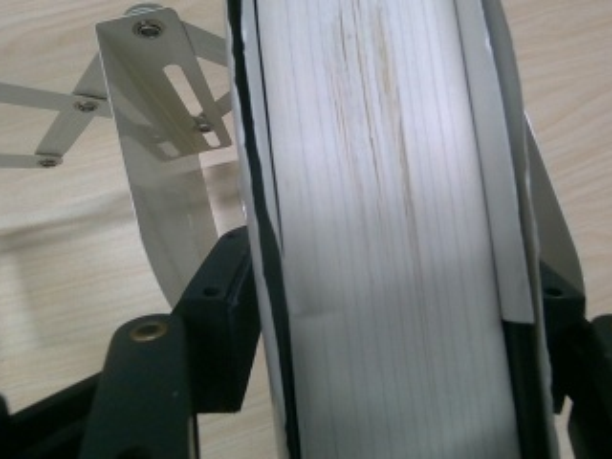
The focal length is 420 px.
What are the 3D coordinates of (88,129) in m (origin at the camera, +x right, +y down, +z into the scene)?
(-0.142, -0.066, 0.277)

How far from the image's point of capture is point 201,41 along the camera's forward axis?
147 mm

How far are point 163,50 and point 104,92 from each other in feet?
0.130

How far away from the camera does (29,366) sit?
0.253 metres

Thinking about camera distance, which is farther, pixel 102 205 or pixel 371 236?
pixel 102 205

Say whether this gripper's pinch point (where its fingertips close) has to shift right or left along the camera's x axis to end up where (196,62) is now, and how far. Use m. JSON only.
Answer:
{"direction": "left", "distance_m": 0.055}

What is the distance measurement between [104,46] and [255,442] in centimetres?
22.6

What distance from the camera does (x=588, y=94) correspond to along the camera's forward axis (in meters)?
0.299

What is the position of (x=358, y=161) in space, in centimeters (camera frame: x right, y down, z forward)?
(0.9, -1.1, 6.7)

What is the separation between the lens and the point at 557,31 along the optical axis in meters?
0.305

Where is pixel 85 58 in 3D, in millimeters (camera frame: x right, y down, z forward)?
(-149, -115, 284)

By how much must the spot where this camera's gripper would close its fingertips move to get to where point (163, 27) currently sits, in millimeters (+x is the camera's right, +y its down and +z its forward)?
(-58, -71, 18)

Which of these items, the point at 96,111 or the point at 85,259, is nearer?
the point at 96,111

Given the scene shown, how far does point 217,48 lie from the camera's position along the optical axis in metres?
0.155

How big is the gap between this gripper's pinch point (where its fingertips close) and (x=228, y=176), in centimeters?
18.2

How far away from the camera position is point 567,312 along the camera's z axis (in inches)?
2.84

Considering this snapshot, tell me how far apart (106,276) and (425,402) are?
9.64 inches

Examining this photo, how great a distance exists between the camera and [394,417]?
66mm

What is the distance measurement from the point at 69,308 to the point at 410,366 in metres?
0.253

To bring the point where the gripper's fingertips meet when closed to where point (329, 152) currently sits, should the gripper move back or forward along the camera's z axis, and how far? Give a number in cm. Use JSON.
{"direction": "back", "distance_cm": 4.6}

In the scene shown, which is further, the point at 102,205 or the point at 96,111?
the point at 102,205

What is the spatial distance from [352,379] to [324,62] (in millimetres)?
52

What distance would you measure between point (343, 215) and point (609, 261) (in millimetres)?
300

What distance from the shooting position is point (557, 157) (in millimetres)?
290

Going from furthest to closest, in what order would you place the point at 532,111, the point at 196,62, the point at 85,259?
the point at 532,111, the point at 85,259, the point at 196,62

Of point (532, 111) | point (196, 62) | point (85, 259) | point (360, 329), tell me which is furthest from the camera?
point (532, 111)

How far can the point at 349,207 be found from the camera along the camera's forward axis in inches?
2.64
